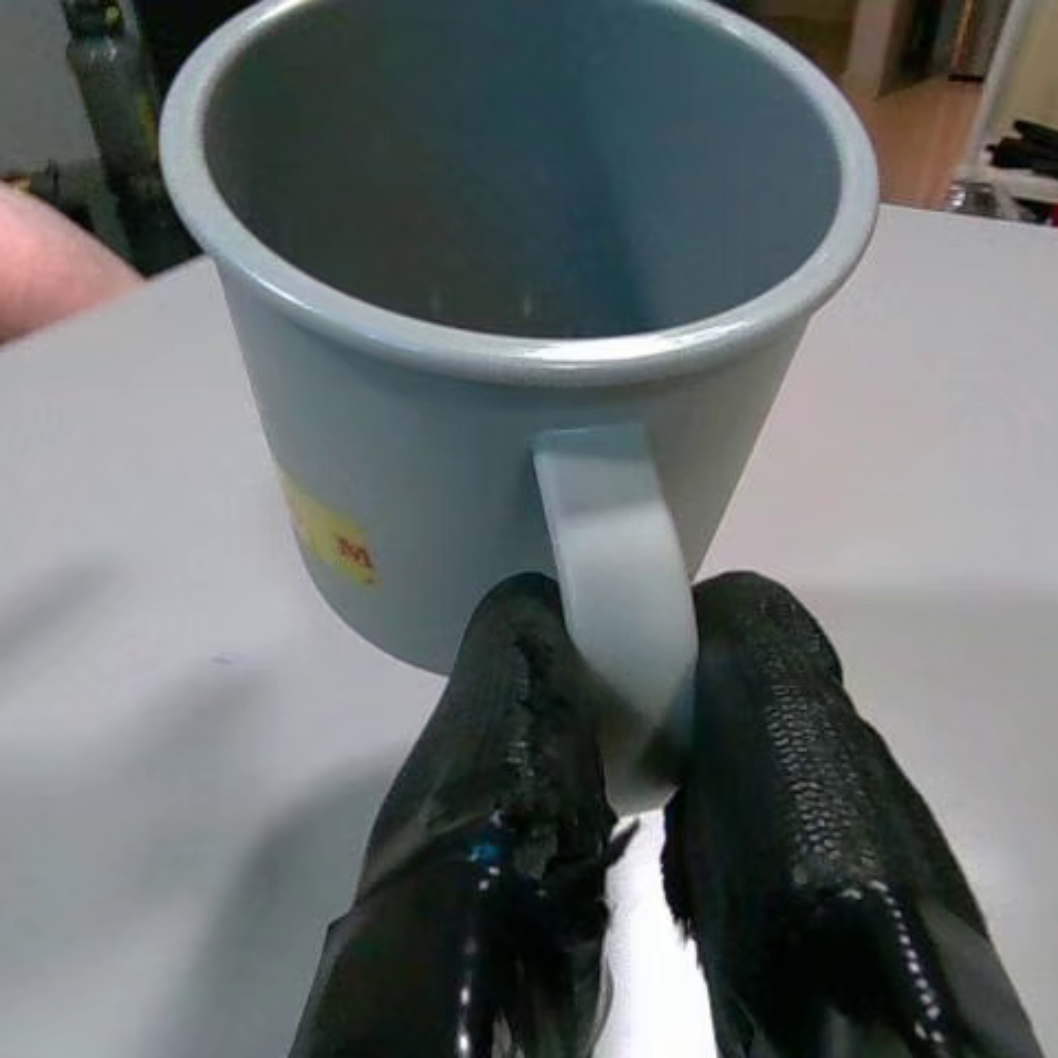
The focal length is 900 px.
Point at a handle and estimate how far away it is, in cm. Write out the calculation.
Location: (627, 589)
Opposite edges: (592, 429), (667, 796)
Size in the image = √((667 − 592)² + (796 − 429)²) = 375 px
Actual size ≈ 3.5 cm
Distance = focal length × actual size ÷ size in the image = 900 × 3.5 ÷ 375 = 8.4 cm
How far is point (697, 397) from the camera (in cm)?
9.0
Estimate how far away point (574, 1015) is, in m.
0.068
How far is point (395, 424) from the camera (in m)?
0.091
